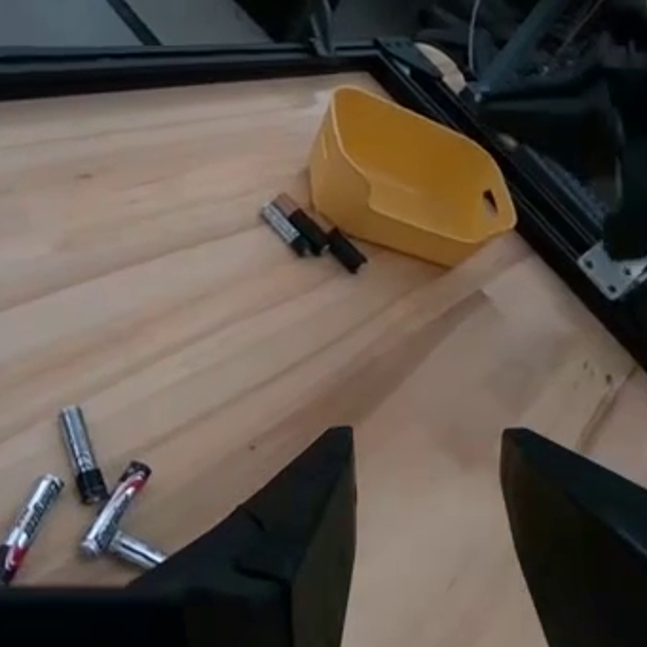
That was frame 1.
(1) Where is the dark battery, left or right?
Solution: left
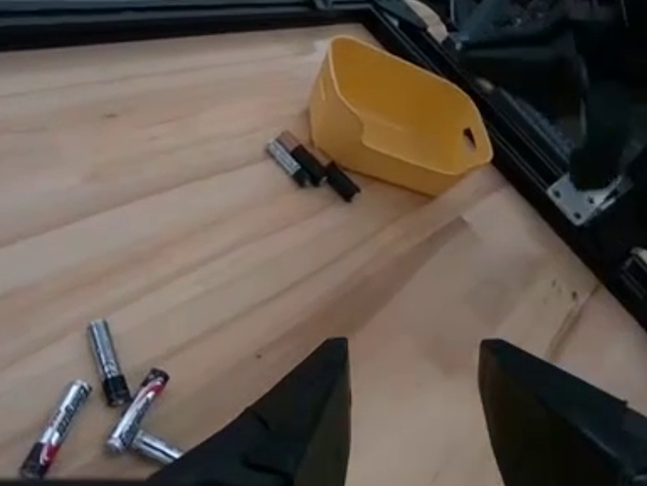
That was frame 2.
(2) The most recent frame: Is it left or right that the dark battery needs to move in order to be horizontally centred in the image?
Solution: right
